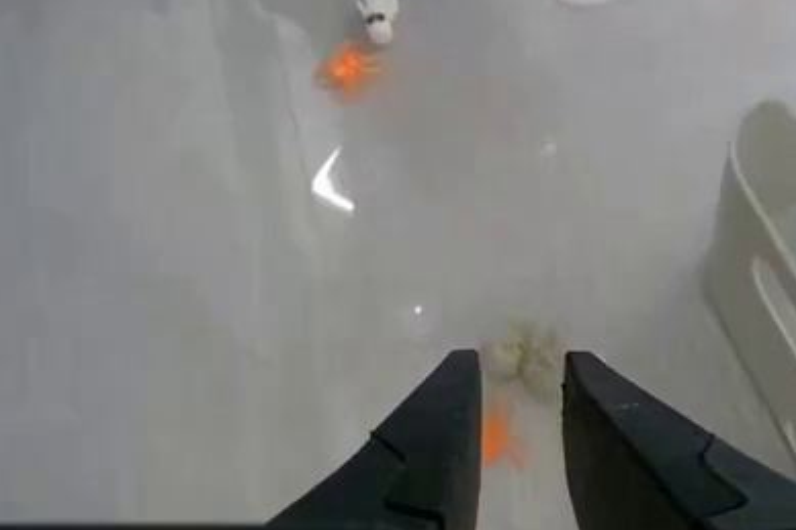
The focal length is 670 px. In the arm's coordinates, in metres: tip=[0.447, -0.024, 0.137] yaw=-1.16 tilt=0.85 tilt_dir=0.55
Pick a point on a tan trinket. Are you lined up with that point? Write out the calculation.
Tan trinket: pixel (524, 346)
Spot straight below the gripper: (565, 509)
Gap right in the picture ≈ -0.011 m
Gap up in the picture ≈ 0.057 m
Picture right, in the arm's axes = (cos(yaw), sin(yaw)) = (cos(-1.16), sin(-1.16)) = (0.399, -0.917)
Picture up, in the arm's axes = (-sin(yaw), cos(yaw)) = (0.917, 0.399)
Move = gap right * picture right + gap up * picture up = -0.011 * (0.399, -0.917) + 0.057 * (0.917, 0.399) = (0.048, 0.033) m
Target = tip + move = (0.447, -0.024) + (0.048, 0.033) = (0.495, 0.009) m
Distance to move = sqrt(0.048^2 + 0.033^2) = 0.058 m
Lined up (within 0.02 m)? 0.058 >= 0.02, so no
